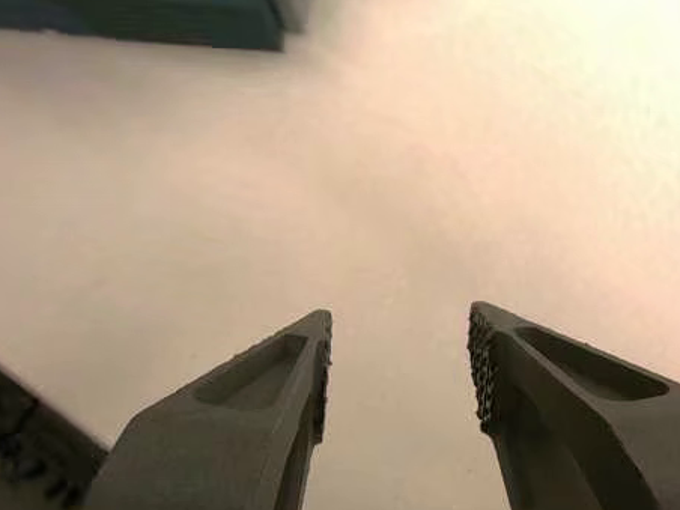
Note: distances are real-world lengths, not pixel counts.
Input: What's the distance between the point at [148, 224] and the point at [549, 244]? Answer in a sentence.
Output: My estimate is 230 mm.
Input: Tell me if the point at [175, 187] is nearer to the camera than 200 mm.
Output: Nope.
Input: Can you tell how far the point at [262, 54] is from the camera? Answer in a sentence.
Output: That's 360 mm.
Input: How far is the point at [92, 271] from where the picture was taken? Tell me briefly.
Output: Approximately 372 mm.
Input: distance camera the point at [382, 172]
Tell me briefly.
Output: Approximately 362 mm.
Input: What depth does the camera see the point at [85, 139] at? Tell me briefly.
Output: 367 mm from the camera.
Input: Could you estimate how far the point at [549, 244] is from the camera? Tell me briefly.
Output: Depth: 362 mm.
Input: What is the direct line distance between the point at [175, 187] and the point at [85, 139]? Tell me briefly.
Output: ~59 mm
